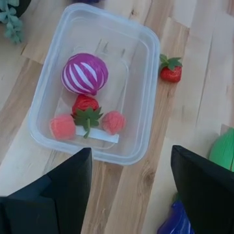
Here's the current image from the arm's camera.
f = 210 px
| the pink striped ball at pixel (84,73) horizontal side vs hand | left |
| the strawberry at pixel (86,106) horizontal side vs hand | left |
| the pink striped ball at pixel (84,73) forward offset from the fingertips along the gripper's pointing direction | 5.1 in |
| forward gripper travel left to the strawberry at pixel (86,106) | 5.0 in |
